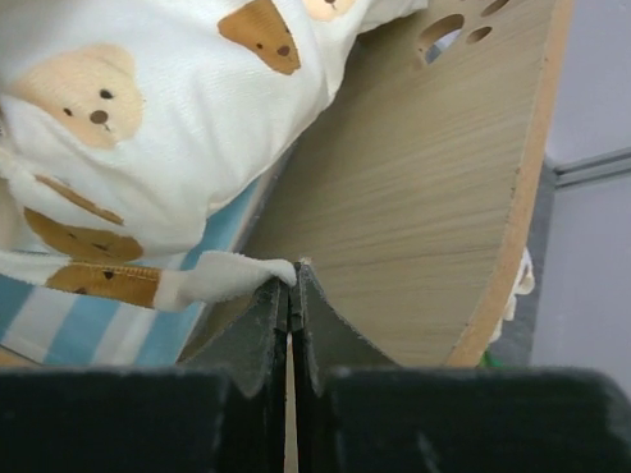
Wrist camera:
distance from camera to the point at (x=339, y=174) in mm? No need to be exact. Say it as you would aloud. three hundred four millimetres
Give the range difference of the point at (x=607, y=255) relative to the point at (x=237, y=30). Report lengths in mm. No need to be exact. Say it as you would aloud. four hundred ninety-one millimetres
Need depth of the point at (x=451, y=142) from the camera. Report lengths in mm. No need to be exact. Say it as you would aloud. two hundred thirty-four millimetres
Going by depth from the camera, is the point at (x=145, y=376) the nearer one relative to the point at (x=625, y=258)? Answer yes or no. yes
